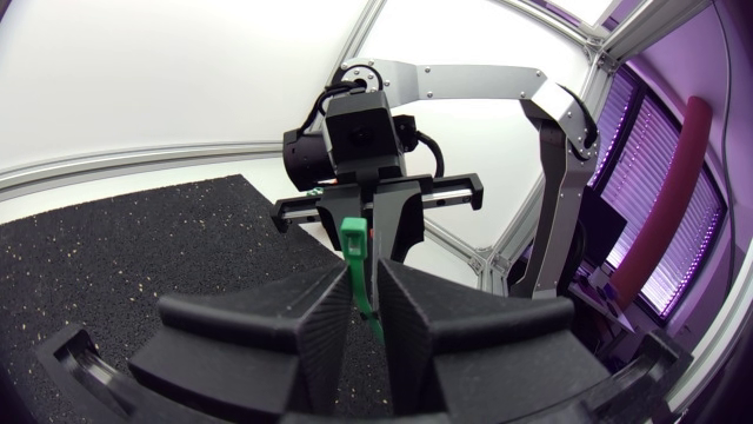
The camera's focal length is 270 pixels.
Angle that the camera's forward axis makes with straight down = 69°
